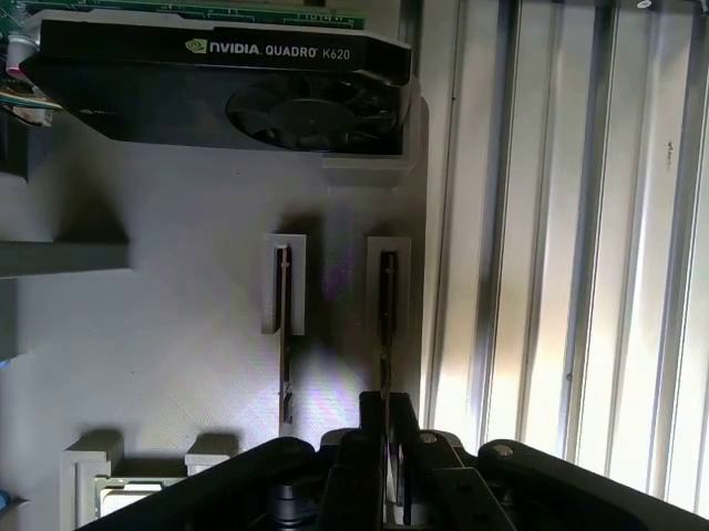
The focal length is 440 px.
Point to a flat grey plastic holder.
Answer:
[167,333]

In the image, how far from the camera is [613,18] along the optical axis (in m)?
0.174

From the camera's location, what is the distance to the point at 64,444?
174mm

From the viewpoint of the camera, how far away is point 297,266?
153 mm

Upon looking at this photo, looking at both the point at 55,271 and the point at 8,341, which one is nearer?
the point at 55,271

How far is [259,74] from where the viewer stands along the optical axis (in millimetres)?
99

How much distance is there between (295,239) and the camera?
152 mm

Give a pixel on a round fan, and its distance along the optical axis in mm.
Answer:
[308, 113], 119 mm

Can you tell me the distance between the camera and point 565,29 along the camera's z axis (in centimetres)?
17.3

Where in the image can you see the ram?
[387,311]

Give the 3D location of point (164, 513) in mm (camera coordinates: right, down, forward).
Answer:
(-36, 46, 81)

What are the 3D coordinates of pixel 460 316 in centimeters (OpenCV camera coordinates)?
(4.3, 1.9, 17.9)

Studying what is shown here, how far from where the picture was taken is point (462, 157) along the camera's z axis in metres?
0.175

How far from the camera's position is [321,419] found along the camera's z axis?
0.175m

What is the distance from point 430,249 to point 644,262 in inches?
3.55

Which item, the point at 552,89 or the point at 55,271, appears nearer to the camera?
the point at 55,271

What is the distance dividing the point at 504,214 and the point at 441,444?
0.101 meters

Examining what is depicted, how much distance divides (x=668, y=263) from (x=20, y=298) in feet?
0.860

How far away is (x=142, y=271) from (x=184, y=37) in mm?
102

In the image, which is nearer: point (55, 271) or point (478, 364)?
point (55, 271)
